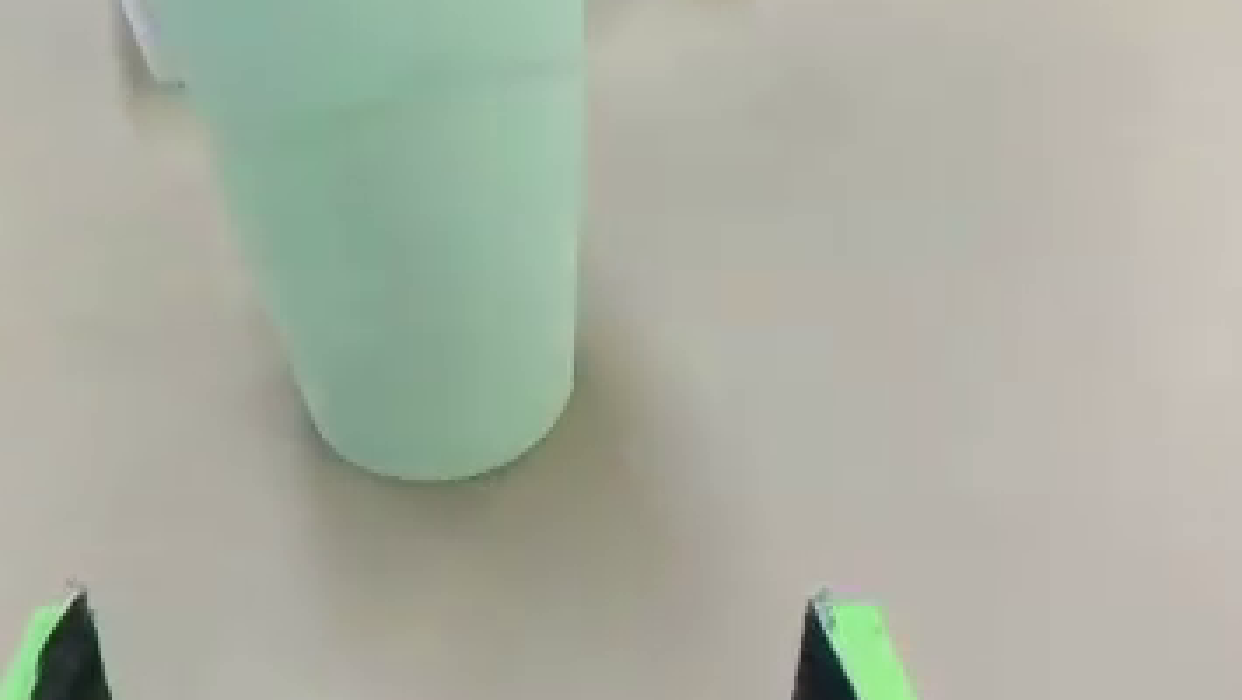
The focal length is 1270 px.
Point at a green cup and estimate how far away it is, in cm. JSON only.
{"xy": [372, 75], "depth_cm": 20.5}
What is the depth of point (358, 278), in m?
0.242
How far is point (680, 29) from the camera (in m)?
0.419
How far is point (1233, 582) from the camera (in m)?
0.238
